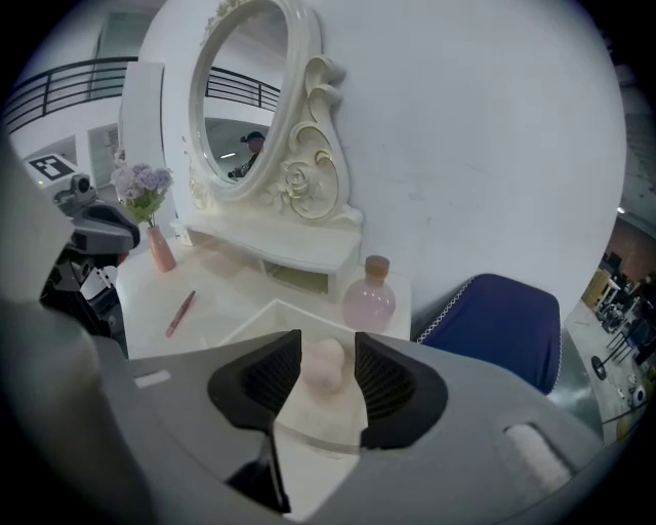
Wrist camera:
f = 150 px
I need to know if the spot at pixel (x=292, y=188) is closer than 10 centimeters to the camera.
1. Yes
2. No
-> 2
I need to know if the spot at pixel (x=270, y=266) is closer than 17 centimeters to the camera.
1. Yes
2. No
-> 2
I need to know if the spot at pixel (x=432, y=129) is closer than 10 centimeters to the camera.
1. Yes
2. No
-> 2
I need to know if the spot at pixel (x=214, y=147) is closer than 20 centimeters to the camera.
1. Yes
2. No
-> 2
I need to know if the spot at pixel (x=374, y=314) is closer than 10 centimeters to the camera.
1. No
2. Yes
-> 1
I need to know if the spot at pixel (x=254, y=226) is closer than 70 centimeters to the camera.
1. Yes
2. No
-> 1
